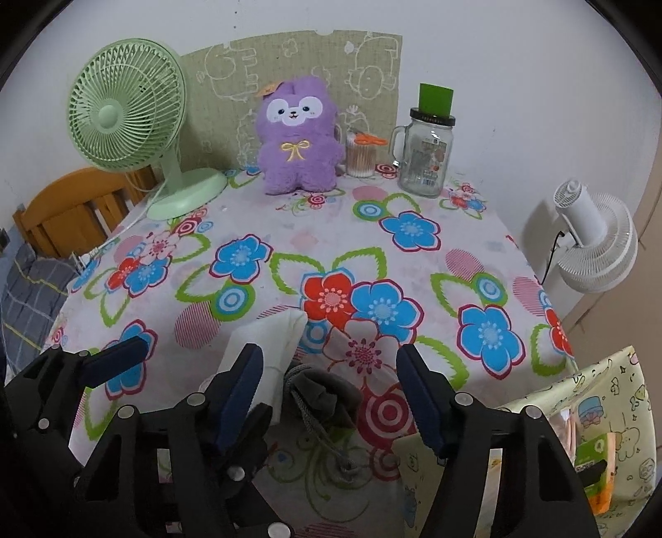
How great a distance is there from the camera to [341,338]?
0.706 ft

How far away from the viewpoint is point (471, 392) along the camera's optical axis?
0.175 m

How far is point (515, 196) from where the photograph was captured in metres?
0.501

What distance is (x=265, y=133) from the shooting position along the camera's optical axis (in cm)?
34.8

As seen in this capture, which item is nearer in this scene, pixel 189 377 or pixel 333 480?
pixel 333 480

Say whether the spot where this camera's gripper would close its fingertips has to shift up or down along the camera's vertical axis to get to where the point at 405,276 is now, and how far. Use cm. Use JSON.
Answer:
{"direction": "up", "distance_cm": 4.4}

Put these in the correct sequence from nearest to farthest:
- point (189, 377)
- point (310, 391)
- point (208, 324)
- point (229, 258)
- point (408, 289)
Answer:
point (310, 391) < point (189, 377) < point (208, 324) < point (408, 289) < point (229, 258)

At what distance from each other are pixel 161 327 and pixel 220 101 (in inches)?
16.99

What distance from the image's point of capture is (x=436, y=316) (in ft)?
0.746

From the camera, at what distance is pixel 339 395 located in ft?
0.465

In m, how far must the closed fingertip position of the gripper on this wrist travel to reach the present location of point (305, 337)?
0.091

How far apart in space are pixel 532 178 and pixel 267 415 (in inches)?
28.59

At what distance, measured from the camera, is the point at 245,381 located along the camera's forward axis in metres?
0.092

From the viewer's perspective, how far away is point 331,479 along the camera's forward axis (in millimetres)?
138

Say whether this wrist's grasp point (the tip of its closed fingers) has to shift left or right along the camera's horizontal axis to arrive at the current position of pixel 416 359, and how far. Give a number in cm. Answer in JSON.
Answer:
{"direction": "right", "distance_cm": 3.6}

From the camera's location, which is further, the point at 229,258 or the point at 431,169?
the point at 431,169

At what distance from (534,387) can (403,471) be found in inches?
6.12

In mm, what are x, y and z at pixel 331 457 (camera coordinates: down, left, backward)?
(122, -2, -149)

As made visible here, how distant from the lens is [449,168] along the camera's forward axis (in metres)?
0.472

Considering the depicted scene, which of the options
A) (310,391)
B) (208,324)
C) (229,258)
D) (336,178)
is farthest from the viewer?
(336,178)

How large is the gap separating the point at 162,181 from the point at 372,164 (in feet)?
1.572

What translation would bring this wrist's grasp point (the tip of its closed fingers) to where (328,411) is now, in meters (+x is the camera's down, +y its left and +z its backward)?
(0.036, 0.001, -0.002)

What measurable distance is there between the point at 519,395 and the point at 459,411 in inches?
6.75

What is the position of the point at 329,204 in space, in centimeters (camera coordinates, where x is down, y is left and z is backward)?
(-11.5, -0.1, -36.1)

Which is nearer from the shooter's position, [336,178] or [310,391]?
[310,391]

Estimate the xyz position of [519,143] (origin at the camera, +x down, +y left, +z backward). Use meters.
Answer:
(-0.321, -0.437, -0.397)

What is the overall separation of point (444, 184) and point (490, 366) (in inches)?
14.02
